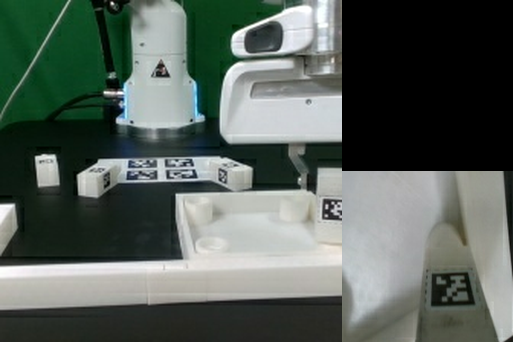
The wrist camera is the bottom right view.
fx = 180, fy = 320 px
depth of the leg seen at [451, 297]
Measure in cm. approximately 8 centimeters
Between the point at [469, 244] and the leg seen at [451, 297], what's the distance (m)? approximately 0.05 meters
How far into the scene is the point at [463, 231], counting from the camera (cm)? approximately 14 centimeters
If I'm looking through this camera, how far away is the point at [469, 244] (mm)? approximately 123 millimeters
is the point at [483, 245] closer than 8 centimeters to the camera no
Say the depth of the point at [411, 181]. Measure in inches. approximately 6 inches
